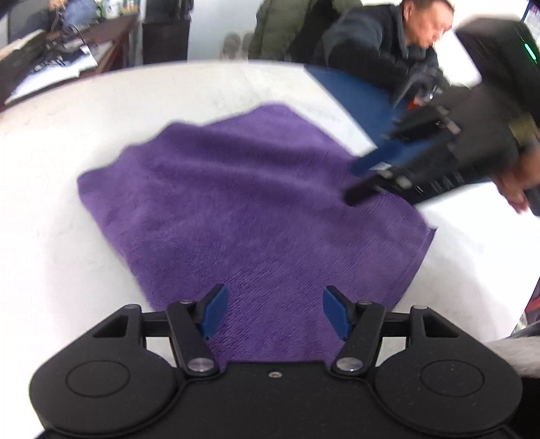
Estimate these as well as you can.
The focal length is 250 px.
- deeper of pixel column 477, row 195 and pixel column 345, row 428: Pixel column 477, row 195
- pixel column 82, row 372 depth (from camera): 4.5cm
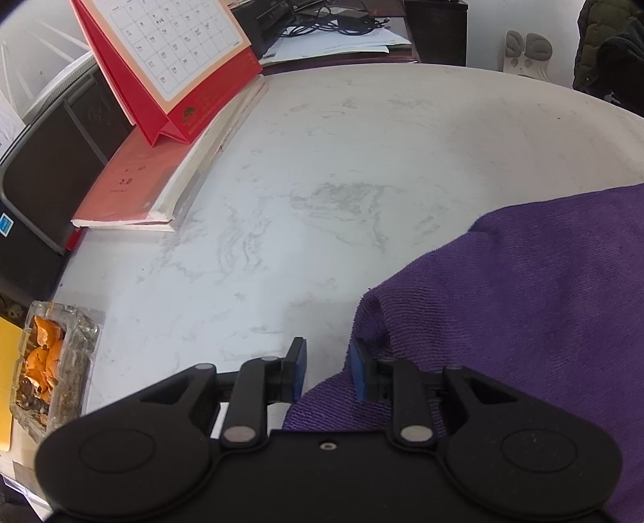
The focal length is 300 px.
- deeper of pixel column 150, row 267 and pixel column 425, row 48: Pixel column 425, row 48
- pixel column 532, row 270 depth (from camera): 15.5cm
